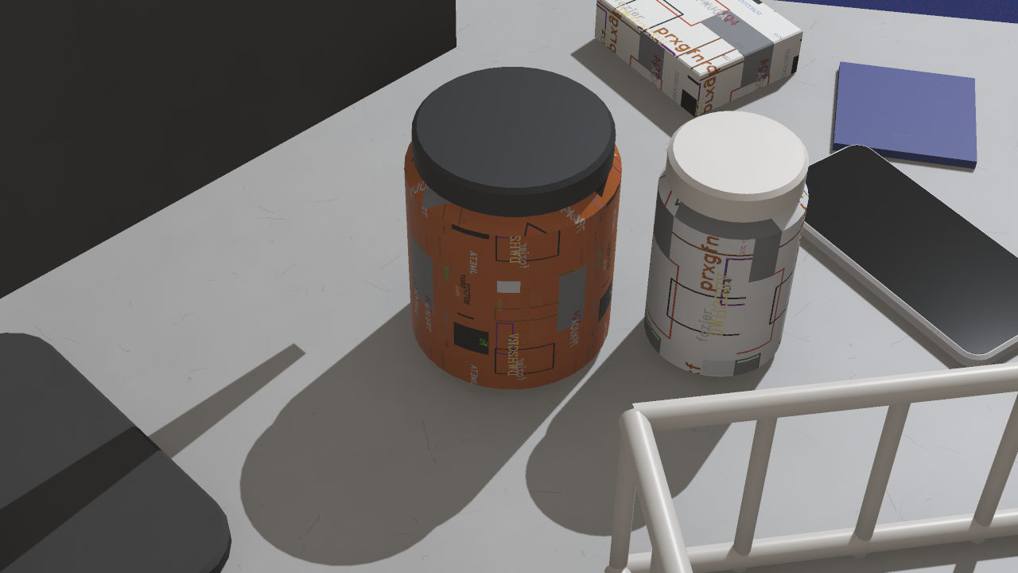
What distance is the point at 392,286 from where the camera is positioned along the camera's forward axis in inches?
28.09

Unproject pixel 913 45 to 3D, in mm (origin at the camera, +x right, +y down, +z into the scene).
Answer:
(224, -133, 855)

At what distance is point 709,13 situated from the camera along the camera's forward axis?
826 mm

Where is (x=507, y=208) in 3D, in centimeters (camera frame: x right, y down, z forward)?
(0.0, -3.0, 59.4)

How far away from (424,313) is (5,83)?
0.700ft

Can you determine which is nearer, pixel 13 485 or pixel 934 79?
pixel 13 485

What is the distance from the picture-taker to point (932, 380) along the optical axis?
540mm

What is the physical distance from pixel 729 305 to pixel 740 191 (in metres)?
0.06

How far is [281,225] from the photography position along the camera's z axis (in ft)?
2.44

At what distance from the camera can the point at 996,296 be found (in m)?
0.70

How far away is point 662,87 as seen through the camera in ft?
2.69

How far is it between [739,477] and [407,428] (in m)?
0.14

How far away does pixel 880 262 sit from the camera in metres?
0.72

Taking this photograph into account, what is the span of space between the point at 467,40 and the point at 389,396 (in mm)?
264

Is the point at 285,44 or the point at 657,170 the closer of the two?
the point at 285,44

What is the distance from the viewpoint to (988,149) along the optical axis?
0.79m

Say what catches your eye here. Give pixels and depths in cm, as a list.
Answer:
- phone (915, 254): 72.1 cm
- jar (511, 226): 59.9 cm

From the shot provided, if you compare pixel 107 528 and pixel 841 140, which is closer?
pixel 107 528
